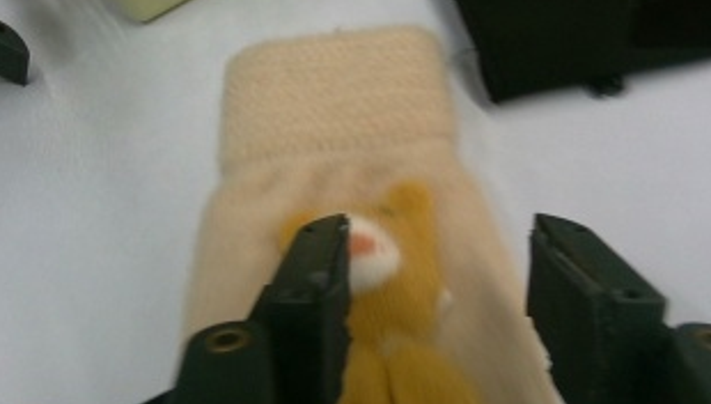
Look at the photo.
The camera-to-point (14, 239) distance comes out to 17.5 cm.
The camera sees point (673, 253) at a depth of 13.8 cm.
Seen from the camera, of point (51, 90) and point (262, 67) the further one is point (51, 90).
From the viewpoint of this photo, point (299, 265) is 8.3 cm away.
